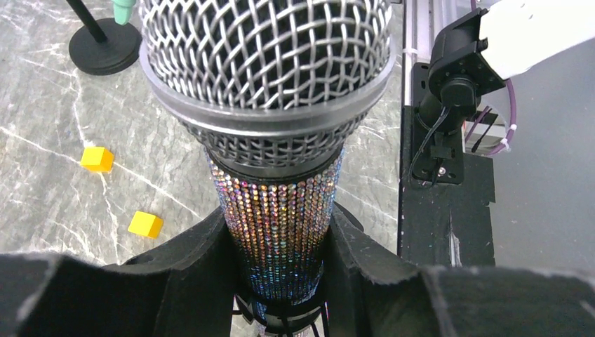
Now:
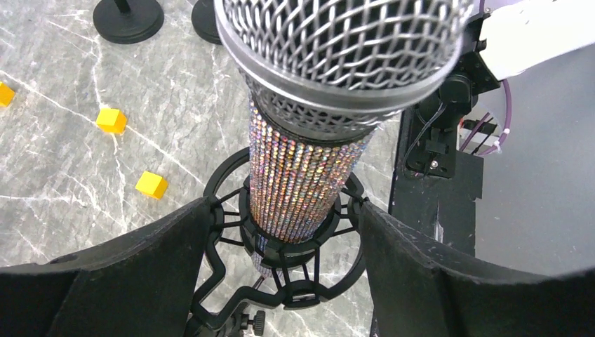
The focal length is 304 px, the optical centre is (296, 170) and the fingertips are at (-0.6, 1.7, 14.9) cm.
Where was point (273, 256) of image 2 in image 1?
[276, 323]
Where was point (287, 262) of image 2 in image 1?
[292, 327]
